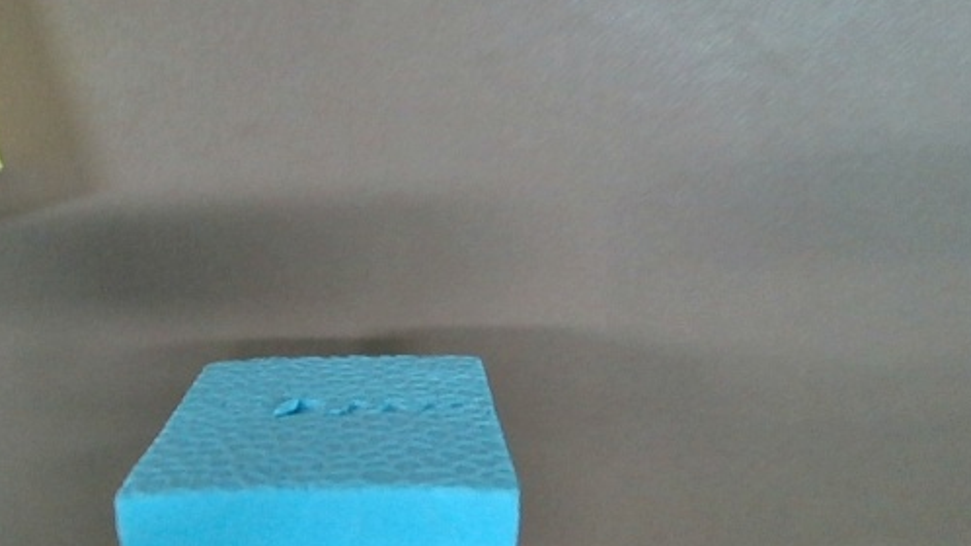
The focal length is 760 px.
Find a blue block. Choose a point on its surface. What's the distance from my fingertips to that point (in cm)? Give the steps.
Where the fingertips would meet: pixel (342, 531), depth ≈ 16.4 cm
Blue block: pixel (316, 515), depth ≈ 10.9 cm
Ahead = object depth - fingertip depth = 10.9 - 16.4 = -5.5 cm
Right of the fingertips ≈ 0.0 cm
Down from the fingertips ≈ -2.2 cm
Straight-line distance = sqrt(ahead^2 + right^2 + down^2) = sqrt((-5.5)^2 + 0.0^2 + (-2.2)^2) = 5.9 cm
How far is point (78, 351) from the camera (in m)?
0.224
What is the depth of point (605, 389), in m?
0.209
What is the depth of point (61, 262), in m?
0.220
